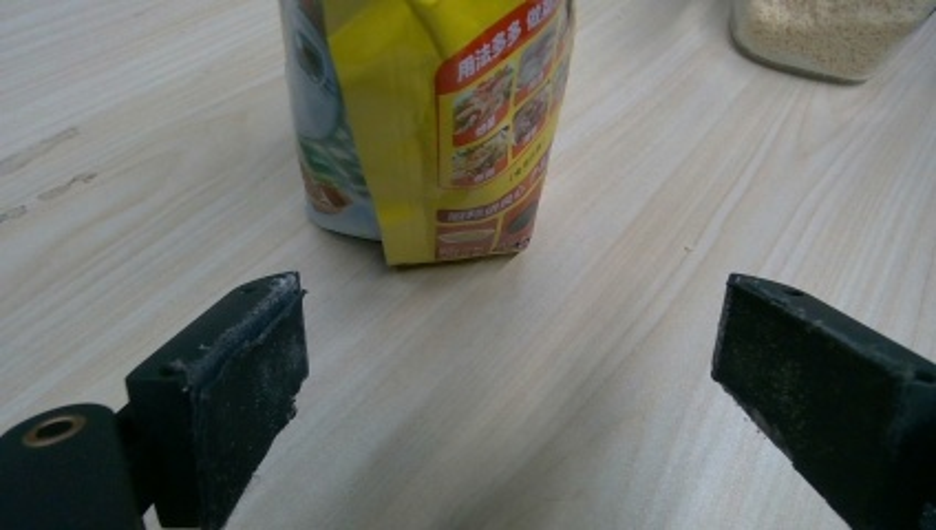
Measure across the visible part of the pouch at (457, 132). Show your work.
Actual size: about 6.2 cm
Opposite edges: (296, 132), (552, 132)
Size in the image = 552 - 296 = 256 px
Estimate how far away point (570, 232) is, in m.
0.17
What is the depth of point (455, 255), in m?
0.15
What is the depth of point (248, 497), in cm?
12.0
